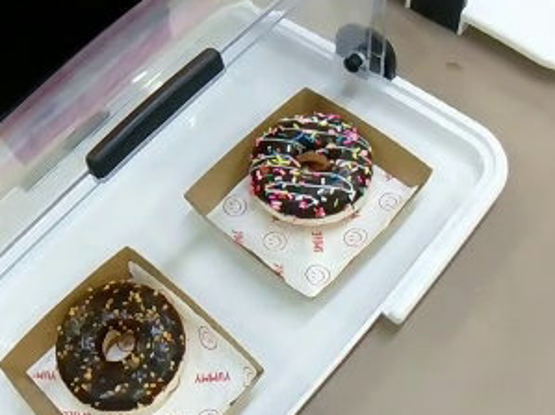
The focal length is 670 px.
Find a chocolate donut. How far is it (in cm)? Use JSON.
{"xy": [129, 310], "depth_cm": 46.6}
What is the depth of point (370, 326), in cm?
44.8
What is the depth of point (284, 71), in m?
0.57
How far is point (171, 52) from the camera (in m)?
0.36
